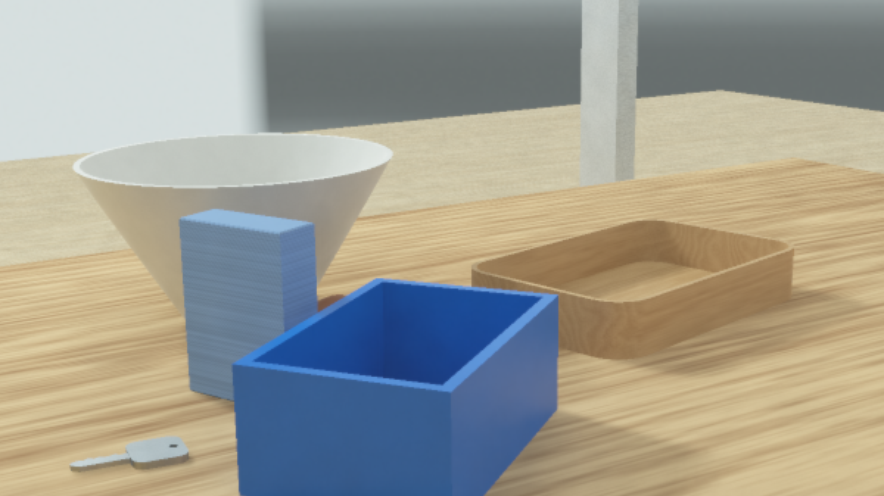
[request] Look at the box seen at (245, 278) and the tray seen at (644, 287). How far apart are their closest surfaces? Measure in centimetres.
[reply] 13.8
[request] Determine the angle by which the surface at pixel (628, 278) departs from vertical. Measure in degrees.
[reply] 90
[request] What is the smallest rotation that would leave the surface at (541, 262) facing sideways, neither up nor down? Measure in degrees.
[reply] 0
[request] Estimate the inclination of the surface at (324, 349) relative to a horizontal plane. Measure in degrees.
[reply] 90
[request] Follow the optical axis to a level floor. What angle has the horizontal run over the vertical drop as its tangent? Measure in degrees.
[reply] 76
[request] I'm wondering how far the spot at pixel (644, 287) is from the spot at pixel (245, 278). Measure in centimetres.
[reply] 28.9
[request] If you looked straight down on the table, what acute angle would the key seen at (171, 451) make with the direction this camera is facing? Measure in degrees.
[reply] 66
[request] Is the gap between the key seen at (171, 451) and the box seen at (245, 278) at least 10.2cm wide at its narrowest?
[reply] Nope
